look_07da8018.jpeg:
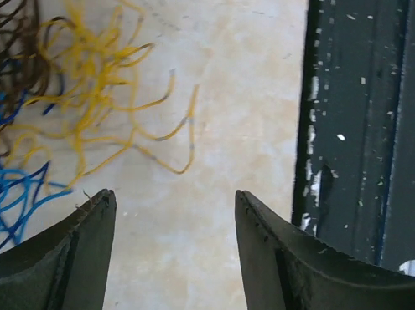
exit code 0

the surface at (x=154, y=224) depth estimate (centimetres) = 23.0
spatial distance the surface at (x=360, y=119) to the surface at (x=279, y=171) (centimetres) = 6.7
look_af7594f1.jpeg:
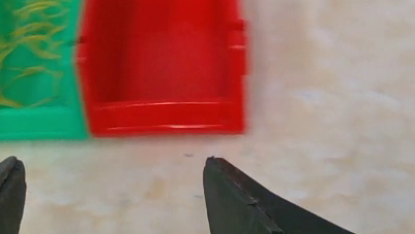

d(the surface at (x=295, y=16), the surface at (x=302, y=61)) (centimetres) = 4.6
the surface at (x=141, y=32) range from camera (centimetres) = 41.5
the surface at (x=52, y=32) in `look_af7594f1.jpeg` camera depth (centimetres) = 41.6
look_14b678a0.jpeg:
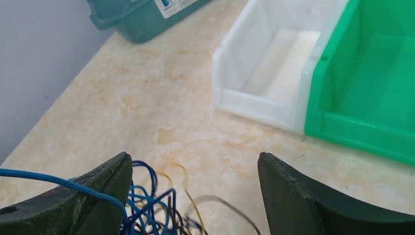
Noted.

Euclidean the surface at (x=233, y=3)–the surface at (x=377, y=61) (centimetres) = 27.8
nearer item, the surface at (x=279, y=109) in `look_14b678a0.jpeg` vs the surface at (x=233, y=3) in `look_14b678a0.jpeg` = surface at (x=279, y=109) in `look_14b678a0.jpeg`
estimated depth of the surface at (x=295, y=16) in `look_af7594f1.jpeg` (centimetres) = 40.4
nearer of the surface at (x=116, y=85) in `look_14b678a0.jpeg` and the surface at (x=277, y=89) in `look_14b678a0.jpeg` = surface at (x=277, y=89) in `look_14b678a0.jpeg`
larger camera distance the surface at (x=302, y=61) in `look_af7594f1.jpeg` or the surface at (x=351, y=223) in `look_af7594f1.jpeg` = surface at (x=302, y=61) in `look_af7594f1.jpeg`
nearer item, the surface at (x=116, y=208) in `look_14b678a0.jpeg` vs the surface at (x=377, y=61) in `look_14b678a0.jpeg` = surface at (x=116, y=208) in `look_14b678a0.jpeg`
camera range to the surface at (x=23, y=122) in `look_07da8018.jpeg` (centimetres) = 19.9
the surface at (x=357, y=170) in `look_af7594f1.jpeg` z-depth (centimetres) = 34.0
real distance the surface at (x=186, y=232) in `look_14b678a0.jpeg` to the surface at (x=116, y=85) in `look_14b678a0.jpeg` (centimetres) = 32.4
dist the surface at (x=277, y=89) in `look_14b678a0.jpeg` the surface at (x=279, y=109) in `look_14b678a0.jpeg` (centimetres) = 7.1
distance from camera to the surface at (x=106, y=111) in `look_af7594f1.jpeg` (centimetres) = 33.2
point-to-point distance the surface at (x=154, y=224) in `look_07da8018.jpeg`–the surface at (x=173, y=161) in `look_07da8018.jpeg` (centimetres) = 4.2
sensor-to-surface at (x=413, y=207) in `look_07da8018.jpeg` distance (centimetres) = 27.4
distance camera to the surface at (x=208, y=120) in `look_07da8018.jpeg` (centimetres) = 22.9
